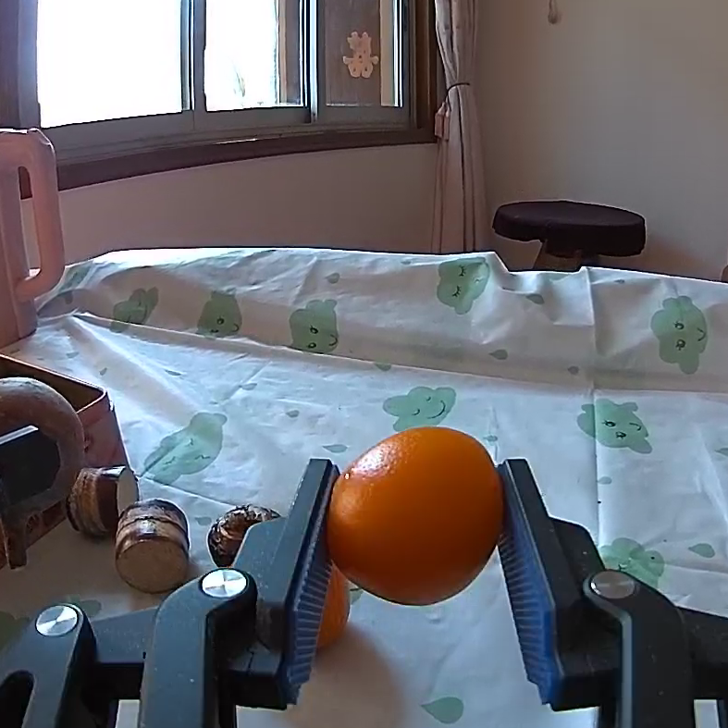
i wonder if the orange at x=417, y=507 is wider than 20 millimeters
Options: Yes | No
-> Yes
Could you check which is nearer to the camera, the dark stool or the orange at x=417, y=507?
Options: the dark stool | the orange
-> the orange
